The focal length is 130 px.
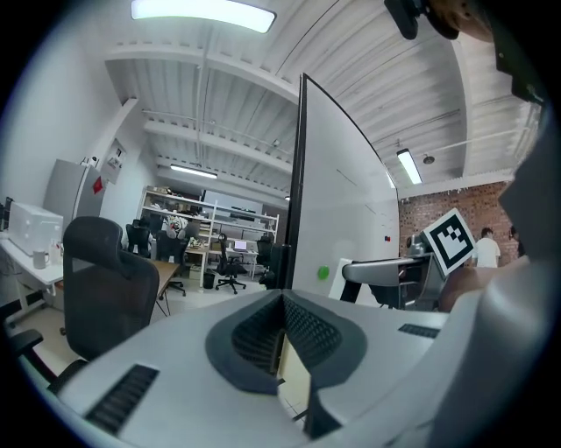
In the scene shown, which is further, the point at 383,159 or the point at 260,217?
the point at 260,217

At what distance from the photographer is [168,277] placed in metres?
0.833

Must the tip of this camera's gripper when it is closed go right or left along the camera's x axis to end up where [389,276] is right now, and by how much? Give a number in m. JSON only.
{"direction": "right", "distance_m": 0.125}

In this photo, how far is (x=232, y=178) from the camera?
13.447 feet

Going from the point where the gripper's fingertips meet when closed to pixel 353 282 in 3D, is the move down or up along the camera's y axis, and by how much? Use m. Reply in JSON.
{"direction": "down", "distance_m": 0.031}

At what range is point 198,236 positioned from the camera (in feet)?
10.341

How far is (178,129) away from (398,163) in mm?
4642

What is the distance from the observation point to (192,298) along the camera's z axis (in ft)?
6.097

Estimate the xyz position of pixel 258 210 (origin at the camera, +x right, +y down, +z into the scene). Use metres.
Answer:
(-0.845, -0.492, 4.945)

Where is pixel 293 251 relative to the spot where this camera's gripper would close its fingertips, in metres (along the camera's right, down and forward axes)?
(0.014, -0.004, 0.118)

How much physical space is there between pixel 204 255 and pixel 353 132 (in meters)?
3.014

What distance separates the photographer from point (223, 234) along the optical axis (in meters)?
2.846

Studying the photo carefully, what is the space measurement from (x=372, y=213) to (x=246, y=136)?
2.617 metres

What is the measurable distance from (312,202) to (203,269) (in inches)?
120.46

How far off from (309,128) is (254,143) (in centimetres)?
271.1

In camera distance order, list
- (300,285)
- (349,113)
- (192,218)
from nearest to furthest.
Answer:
(300,285), (349,113), (192,218)

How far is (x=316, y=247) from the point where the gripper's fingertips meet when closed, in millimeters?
169

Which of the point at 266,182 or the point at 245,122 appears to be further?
the point at 266,182

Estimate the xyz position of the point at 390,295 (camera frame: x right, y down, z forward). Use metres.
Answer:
(0.164, 0.108, 0.149)

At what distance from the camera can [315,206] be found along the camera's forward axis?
272 millimetres

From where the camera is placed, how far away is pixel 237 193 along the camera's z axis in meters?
4.414

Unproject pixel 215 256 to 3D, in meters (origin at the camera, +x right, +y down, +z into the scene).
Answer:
(-2.251, 1.160, 4.224)

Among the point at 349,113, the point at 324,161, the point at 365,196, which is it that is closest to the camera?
the point at 324,161

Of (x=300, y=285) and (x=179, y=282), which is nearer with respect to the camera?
(x=300, y=285)

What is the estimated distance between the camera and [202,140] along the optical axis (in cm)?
210.1

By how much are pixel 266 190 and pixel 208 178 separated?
79.61 inches

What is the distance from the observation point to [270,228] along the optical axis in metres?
4.818
